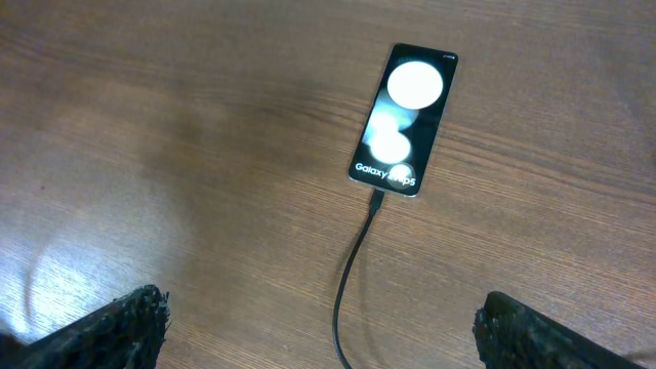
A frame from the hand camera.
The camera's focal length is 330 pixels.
Prompt: Tell me how far the end effector's fingertips are from the phone. Answer in inches.
Response: 10.6 inches

